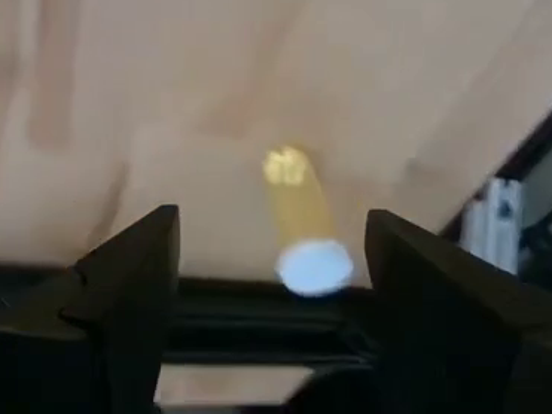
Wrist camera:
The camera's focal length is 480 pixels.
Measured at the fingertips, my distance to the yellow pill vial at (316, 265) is 8 cm.
